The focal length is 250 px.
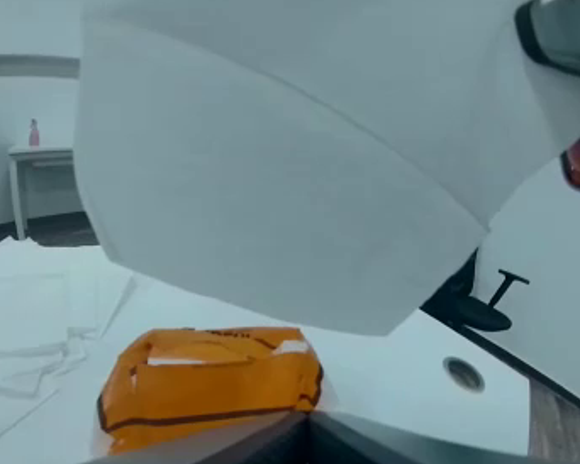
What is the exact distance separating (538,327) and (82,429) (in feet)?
7.682

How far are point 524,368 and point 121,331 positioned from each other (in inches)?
95.33

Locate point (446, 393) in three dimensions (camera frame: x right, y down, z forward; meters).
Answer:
(0.166, 0.162, 0.203)

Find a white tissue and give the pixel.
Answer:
(294,114)

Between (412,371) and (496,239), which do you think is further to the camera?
(496,239)

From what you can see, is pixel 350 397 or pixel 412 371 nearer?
pixel 350 397

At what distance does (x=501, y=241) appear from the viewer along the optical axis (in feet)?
4.995

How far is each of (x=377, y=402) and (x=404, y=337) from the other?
129 millimetres

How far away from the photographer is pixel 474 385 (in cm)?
22.0

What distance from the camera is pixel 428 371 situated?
23.4 cm

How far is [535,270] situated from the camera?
1.361 meters

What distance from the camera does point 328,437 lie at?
7.5 centimetres

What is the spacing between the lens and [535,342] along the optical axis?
1307 millimetres

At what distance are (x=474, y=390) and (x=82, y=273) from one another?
0.469 metres

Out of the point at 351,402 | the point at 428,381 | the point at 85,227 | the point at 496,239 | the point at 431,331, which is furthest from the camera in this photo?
the point at 85,227

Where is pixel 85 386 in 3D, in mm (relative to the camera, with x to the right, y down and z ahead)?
(-157, 107, 139)

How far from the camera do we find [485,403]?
19.3cm

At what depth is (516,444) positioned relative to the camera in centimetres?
13.9

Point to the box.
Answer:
(209, 378)
